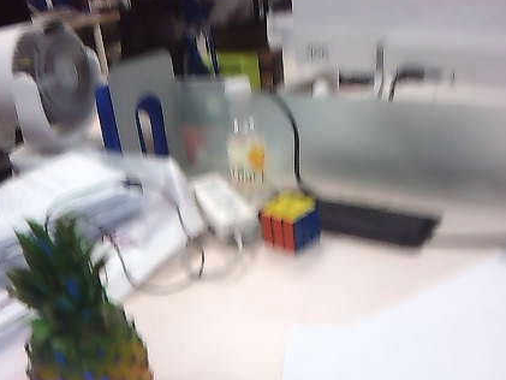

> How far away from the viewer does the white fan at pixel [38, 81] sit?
99.5 cm.
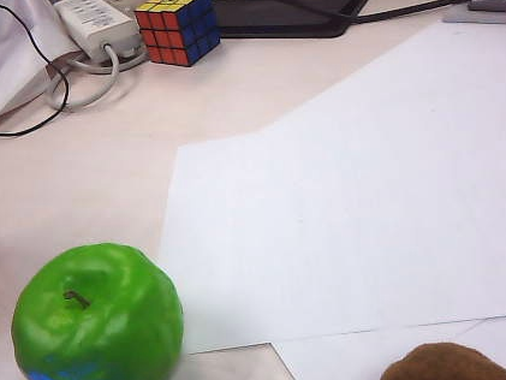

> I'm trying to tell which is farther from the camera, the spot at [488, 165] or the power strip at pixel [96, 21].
The power strip at pixel [96, 21].
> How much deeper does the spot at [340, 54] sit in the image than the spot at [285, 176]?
13.3 cm.
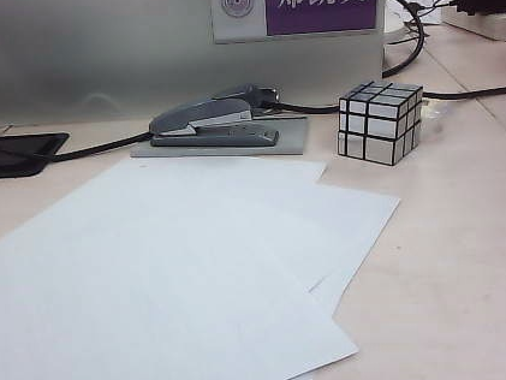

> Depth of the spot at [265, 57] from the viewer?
63.5 cm.
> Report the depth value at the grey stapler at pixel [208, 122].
56.6 cm.
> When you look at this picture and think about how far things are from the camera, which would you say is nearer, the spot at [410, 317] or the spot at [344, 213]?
The spot at [410, 317].
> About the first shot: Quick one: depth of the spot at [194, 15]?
112.1 cm.
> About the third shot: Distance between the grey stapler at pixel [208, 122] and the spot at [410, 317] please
31.3 cm.
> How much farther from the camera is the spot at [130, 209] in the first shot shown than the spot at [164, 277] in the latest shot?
43.1 cm.
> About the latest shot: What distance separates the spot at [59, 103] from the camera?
67.7 cm.
